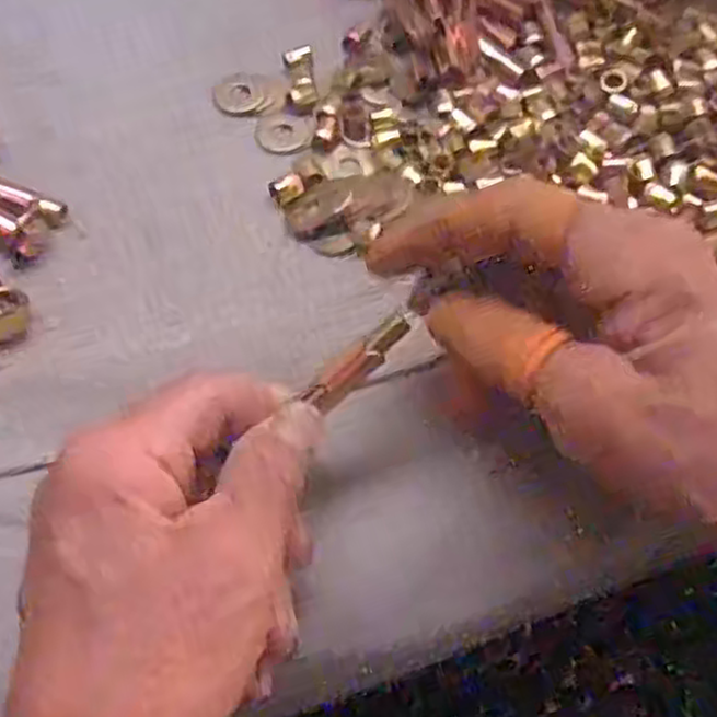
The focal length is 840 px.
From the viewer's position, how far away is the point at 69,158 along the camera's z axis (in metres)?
0.32

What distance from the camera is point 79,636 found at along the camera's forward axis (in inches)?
7.10

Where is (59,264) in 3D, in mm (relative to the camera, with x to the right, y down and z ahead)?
(-107, -34, 296)

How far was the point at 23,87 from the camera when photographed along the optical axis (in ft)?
1.10

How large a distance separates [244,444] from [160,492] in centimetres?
3.0

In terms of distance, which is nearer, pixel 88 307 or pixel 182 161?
pixel 88 307

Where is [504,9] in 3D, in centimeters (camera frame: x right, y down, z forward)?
(6.1, -14.8, 35.4)

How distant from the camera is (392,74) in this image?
13.58 inches

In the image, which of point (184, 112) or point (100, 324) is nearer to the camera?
point (100, 324)

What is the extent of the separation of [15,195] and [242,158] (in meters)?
0.09

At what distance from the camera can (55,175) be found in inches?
12.37

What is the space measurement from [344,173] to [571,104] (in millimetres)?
94

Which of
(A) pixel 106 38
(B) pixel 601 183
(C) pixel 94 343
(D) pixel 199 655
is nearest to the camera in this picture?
(D) pixel 199 655

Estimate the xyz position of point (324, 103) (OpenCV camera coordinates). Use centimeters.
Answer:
(-1.4, -10.3, 33.5)

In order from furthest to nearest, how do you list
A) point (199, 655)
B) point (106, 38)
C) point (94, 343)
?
point (106, 38) → point (94, 343) → point (199, 655)

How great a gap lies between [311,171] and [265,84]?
0.169 feet

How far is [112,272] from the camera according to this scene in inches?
11.69

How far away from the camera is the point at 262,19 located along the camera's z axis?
363mm

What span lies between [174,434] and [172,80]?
0.637 ft

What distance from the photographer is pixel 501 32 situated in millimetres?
351

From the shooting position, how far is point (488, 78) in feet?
1.11

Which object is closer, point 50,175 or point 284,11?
point 50,175

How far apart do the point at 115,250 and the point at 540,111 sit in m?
0.17
